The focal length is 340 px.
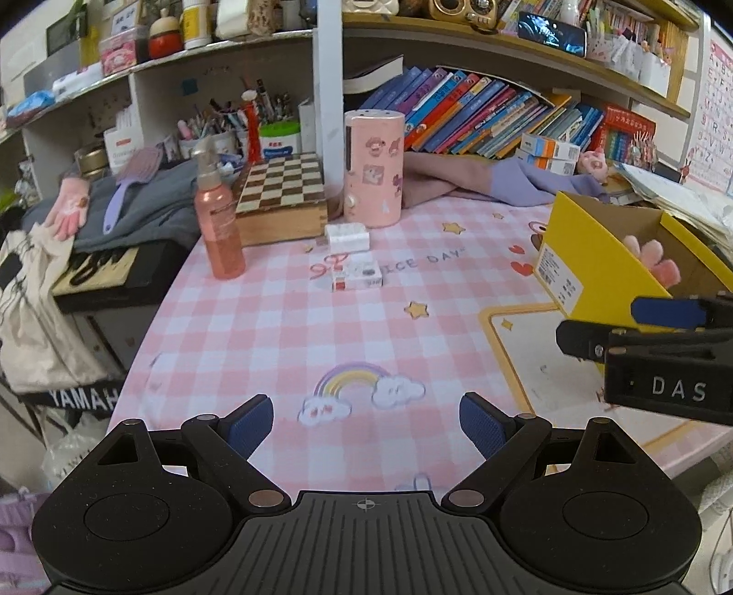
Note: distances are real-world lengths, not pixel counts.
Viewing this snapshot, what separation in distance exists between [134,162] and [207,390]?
52.6cm

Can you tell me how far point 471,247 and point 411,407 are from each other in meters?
0.275

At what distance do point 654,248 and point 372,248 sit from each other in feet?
1.103

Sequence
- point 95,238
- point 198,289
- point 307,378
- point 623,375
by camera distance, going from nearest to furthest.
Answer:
point 623,375, point 307,378, point 198,289, point 95,238

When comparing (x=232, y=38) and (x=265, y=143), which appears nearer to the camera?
(x=232, y=38)

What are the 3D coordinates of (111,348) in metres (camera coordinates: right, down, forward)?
(-0.903, 0.115, 0.954)

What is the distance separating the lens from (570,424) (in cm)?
25.1

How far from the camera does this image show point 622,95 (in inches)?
25.43

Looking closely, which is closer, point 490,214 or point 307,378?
point 307,378

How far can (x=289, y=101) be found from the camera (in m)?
0.704

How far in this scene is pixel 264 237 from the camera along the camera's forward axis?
1.453ft

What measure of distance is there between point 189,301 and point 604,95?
1.110m

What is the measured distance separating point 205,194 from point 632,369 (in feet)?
1.253

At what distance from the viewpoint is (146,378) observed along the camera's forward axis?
278 mm

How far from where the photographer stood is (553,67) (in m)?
0.556

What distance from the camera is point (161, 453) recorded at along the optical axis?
3.16 inches

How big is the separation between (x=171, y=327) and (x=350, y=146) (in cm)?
31.4

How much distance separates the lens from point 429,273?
0.405 metres

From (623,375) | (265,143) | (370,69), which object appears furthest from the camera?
(265,143)

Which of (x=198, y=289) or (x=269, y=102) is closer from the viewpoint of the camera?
(x=198, y=289)

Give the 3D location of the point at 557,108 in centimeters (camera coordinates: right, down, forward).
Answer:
(42.8, -47.0, 58.0)

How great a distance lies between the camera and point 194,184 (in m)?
0.459

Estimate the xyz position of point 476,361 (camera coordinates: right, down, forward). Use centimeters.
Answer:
(10.0, 4.2, 30.5)
